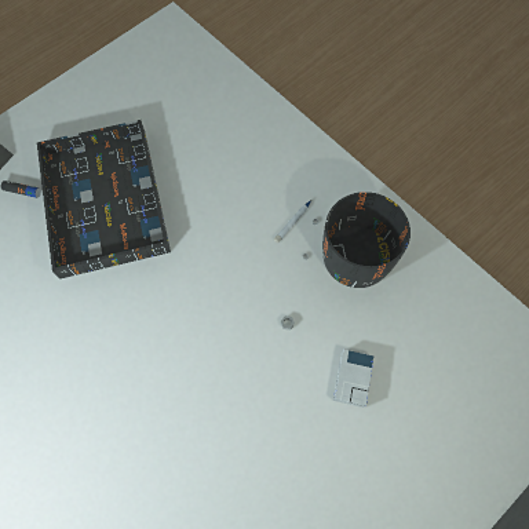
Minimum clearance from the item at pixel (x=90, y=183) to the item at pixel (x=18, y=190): 1.2 centimetres
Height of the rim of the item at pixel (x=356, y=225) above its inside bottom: 9.8 centimetres
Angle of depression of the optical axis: 68°
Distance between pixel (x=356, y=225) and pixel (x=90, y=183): 46.8 centimetres
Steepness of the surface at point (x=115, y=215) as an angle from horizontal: 0°
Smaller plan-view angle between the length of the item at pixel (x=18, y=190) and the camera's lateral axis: 14°
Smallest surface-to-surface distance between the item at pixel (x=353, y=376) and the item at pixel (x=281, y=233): 20.7 centimetres
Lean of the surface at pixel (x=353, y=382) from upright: 90°
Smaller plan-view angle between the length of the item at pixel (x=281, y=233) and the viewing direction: 39°
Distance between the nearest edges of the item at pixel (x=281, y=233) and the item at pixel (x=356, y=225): 5.8 centimetres
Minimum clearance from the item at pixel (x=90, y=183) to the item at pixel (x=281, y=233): 17.3 centimetres
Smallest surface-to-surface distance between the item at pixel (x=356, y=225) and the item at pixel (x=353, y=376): 10.5 centimetres
